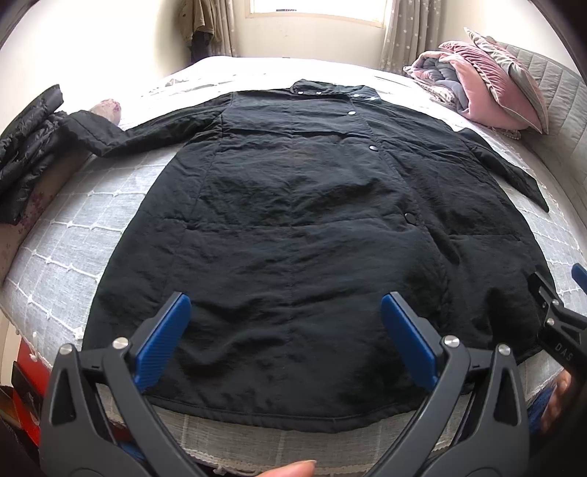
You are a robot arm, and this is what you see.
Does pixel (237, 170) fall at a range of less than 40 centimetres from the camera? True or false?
true
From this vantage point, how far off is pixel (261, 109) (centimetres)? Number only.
43.6
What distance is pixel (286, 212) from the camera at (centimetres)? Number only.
24.8
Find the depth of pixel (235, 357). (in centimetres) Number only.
15.1
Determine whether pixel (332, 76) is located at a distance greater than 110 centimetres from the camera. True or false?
false
